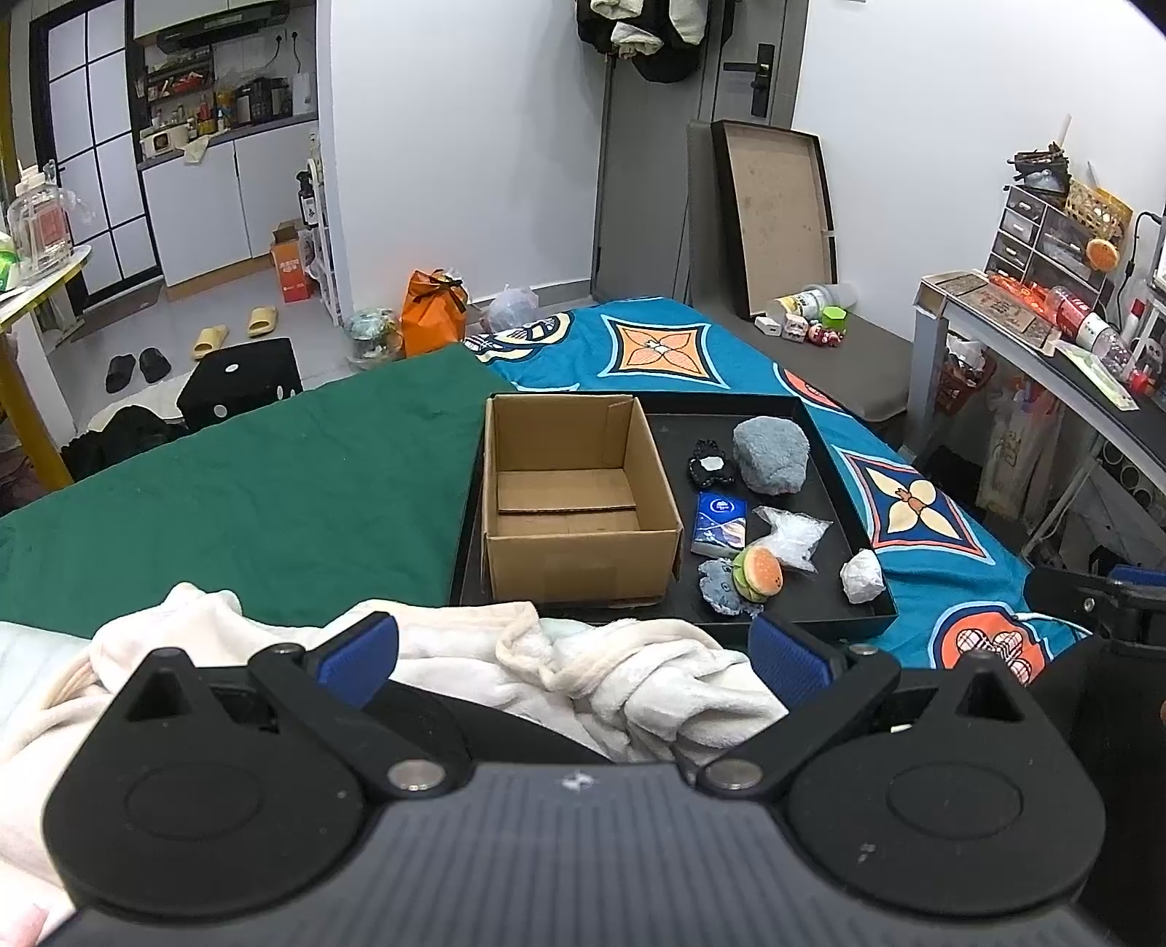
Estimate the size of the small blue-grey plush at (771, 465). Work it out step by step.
Physical size ≈ 8.2 cm
Opposite edges: (771, 417), (771, 494)
Apparent size = 494 − 417 = 77 px
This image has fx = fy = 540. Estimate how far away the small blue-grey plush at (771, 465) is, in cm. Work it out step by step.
Distance from the camera = focal length × physical size ÷ apparent size = 540 × 8.2 ÷ 77 = 57.5 cm
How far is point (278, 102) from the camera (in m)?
1.85
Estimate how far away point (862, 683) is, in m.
0.08
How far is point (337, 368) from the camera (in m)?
1.54
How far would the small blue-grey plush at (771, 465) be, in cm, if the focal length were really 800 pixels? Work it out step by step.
Distance from the camera = focal length × physical size ÷ apparent size = 800 × 8.2 ÷ 77 = 85.2 cm
